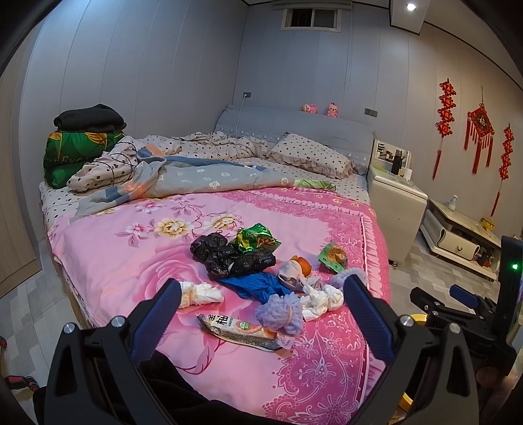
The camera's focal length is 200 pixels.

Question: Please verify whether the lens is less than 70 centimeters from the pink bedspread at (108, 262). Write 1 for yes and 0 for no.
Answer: 1

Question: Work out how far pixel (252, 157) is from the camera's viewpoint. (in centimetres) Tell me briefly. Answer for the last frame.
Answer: Its depth is about 191.2 centimeters.

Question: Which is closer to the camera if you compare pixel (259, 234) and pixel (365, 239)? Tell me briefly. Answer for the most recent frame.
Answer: It's pixel (259, 234).

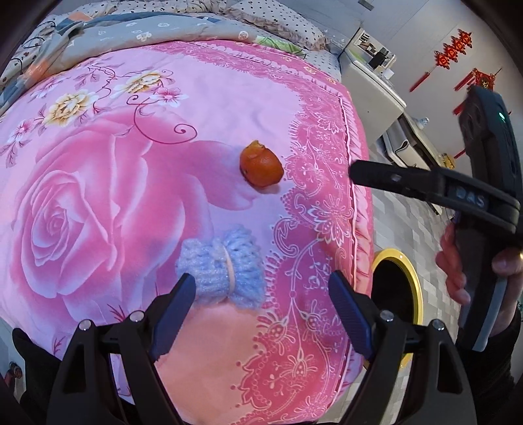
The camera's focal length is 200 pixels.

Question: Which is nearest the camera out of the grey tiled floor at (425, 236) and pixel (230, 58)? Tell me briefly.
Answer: It's pixel (230, 58).

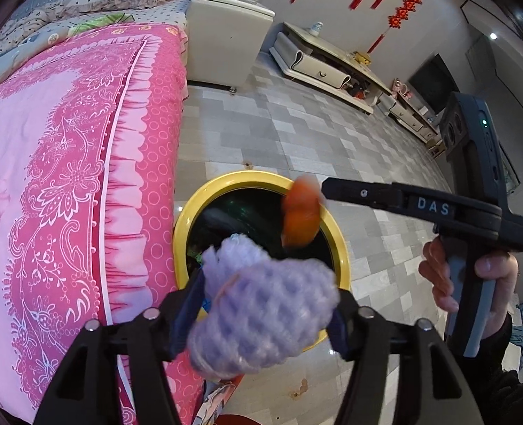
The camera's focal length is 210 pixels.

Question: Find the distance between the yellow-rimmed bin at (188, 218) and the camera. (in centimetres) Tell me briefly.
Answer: The depth is 25.2 centimeters.

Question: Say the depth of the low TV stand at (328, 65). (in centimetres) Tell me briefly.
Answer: Maybe 155.9 centimeters.

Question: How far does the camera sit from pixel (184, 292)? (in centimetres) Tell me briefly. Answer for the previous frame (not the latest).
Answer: Roughly 10.1 centimeters.

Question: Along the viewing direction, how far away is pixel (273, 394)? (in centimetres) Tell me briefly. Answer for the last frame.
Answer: Estimated at 56.2 centimeters.

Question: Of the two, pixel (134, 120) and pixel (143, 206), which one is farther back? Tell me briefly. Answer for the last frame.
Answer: Pixel (134, 120) is more distant.

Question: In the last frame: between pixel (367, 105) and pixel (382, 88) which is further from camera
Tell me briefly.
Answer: The farther one is pixel (367, 105).

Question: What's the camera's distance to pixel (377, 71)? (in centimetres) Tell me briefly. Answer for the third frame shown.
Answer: The depth is 223.5 centimeters.

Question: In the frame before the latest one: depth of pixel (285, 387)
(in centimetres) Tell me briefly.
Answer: That's 13.5 centimeters.

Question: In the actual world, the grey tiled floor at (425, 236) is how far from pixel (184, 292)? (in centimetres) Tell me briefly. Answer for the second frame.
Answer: Best guess: 217.4 centimeters.

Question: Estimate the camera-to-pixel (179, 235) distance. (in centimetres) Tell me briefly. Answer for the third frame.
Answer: About 23.4 centimeters.

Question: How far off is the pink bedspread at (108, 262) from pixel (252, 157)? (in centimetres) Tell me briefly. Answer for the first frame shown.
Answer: About 176.4 centimeters.

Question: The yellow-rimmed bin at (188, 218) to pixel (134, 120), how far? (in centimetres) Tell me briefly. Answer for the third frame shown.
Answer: Around 15.8 centimeters, point to point.

